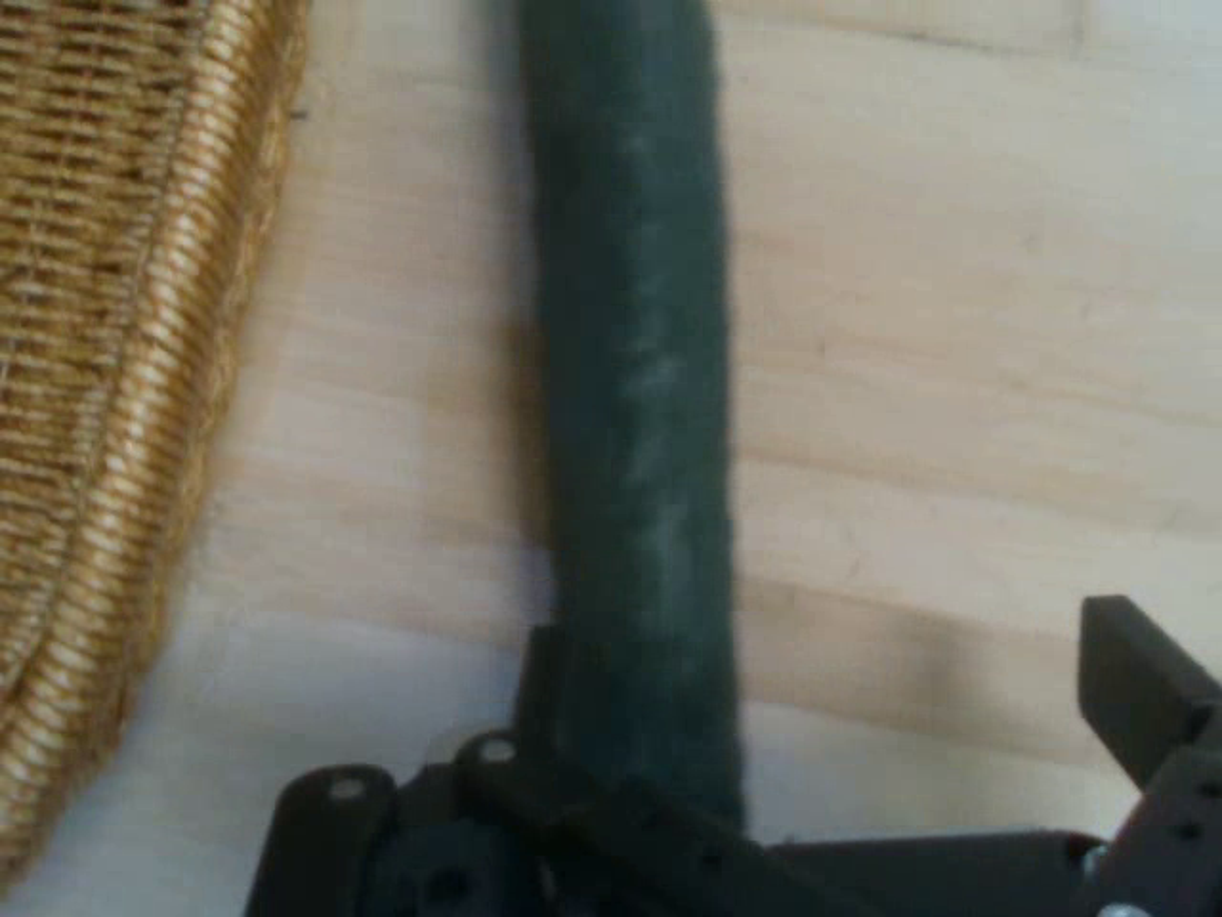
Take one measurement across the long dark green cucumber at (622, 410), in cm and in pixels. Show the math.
Real size ≈ 3.7 cm
Endpoints: (546, 414), (725, 406)
Size in the image = √((725 - 546)² + (414 - 406)²) = 179 px
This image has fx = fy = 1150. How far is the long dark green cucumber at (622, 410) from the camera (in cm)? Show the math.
Distance = focal length · real size / size in the image = 1150 · 3.7 / 179 = 23.8 cm
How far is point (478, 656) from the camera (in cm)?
24.1
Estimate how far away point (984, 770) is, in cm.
23.3
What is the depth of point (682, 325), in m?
0.232
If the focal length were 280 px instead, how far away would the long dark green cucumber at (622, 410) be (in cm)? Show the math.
Distance = focal length · real size / size in the image = 280 · 3.7 / 179 = 5.8 cm
